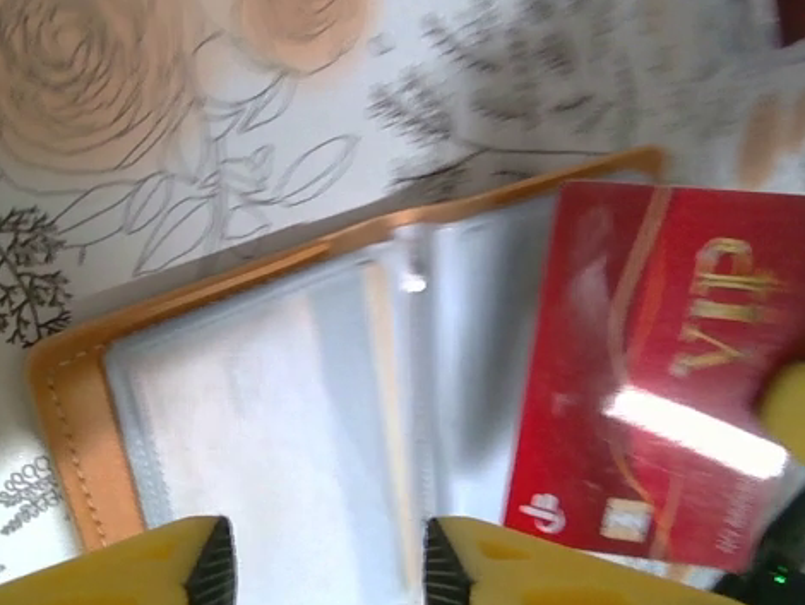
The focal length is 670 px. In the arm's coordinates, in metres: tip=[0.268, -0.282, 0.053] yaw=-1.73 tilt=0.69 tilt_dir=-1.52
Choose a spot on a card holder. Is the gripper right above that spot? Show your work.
Card holder: pixel (264, 395)
Where the gripper would land: (215, 456)
Offset right in the image ≈ 0.011 m
Offset up in the image ≈ 0.009 m
Image right, in the arm's axes = (cos(yaw), sin(yaw)) = (cos(-1.73), sin(-1.73)) = (-0.159, -0.987)
Image up, in the arm's axes = (-sin(yaw), cos(yaw)) = (0.987, -0.159)
Move = offset right × image right + offset up × image up = 0.011 × (-0.159, -0.987) + 0.009 × (0.987, -0.159) = (0.007, -0.012) m
Target = tip + move = (0.268, -0.282) + (0.007, -0.012) = (0.275, -0.294) m
Distance to move = √(0.007² + (-0.012)²) = 0.014 m
Lined up (within 0.02 m)? 0.014 < 0.02, so yes
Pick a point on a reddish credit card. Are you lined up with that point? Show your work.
Reddish credit card: pixel (682, 292)
Where the gripper would land: (215, 456)
Offset right in the image ≈ 0.087 m
Offset up in the image ≈ 0.021 m
Image right, in the arm's axes = (cos(yaw), sin(yaw)) = (cos(-1.73), sin(-1.73)) = (-0.159, -0.987)
Image up, in the arm's axes = (-sin(yaw), cos(yaw)) = (0.987, -0.159)
Move = offset right × image right + offset up × image up = 0.087 × (-0.159, -0.987) + 0.021 × (0.987, -0.159) = (0.007, -0.089) m
Target = tip + move = (0.268, -0.282) + (0.007, -0.089) = (0.275, -0.371) m
Distance to move = √(0.007² + (-0.089)²) = 0.089 m
Lined up (within 0.02 m)? 0.089 ≥ 0.02, so no
